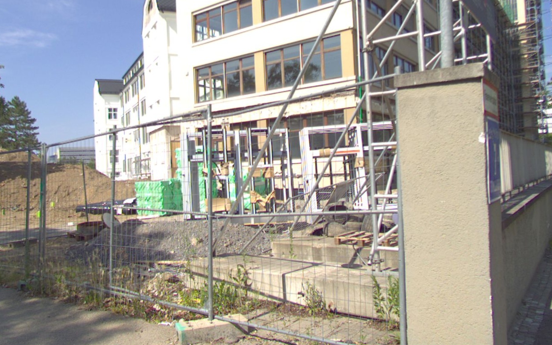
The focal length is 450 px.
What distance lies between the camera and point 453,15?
2.97 metres

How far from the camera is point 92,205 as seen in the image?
19.9 m

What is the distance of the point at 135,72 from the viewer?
229 ft

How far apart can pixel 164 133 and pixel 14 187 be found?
71.9ft

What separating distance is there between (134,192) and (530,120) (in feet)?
209

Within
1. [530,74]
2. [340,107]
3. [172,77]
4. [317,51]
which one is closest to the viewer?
[317,51]

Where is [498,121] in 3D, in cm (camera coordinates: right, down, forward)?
(123, -28, 268)

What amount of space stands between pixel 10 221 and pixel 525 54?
227 ft

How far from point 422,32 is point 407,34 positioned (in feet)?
0.54

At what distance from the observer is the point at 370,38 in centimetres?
452

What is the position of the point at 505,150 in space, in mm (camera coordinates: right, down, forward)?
(1293, -127, 2733)

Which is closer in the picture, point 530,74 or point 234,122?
point 234,122

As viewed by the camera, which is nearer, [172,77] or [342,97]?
[342,97]

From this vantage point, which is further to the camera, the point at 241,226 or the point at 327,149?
the point at 327,149

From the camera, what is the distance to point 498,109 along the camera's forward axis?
2705 millimetres

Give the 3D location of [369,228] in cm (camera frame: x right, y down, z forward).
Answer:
(139, 81, 703)

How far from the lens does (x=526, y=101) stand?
67.6m

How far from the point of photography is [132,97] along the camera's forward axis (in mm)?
73369

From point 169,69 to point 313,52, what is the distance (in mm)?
40516

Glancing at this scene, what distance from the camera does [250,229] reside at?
1106 centimetres

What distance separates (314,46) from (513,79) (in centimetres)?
7192

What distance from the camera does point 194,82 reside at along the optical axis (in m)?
31.1

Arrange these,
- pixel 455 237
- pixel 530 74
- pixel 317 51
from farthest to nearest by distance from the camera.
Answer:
pixel 530 74, pixel 455 237, pixel 317 51
